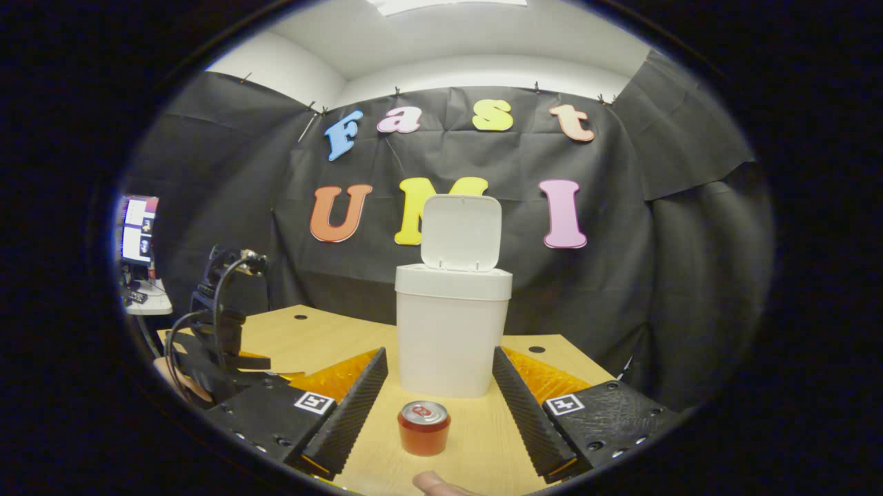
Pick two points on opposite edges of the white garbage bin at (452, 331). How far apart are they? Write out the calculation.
Physical size ~ 18.9 cm
Edge pixels: (397, 296), (510, 296)
Apparent size = 510 - 397 = 113 px
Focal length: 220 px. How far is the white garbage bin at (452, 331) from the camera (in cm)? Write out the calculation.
Depth = focal length * physical size / apparent size = 220 * 18.9 / 113 = 36.8 cm
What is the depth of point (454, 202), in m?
0.520
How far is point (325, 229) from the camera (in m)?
0.877
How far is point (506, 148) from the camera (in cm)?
80.6
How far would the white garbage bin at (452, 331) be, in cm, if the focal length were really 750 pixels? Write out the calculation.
Depth = focal length * physical size / apparent size = 750 * 18.9 / 113 = 125.4 cm
